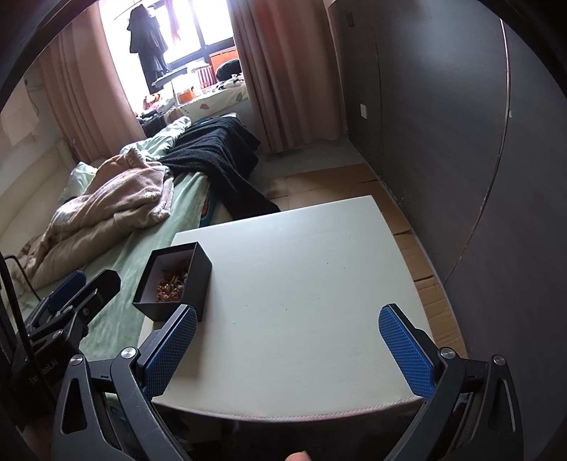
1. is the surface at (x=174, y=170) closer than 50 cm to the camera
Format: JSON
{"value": false}
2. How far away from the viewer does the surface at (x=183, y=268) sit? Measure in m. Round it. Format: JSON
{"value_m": 0.35}
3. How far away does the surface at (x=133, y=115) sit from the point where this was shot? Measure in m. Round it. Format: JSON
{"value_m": 1.29}
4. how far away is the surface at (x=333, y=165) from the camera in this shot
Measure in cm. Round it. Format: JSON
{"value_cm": 139}
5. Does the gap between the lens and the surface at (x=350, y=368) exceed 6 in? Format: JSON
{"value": true}
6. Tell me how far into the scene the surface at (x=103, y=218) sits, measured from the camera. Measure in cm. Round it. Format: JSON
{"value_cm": 50}
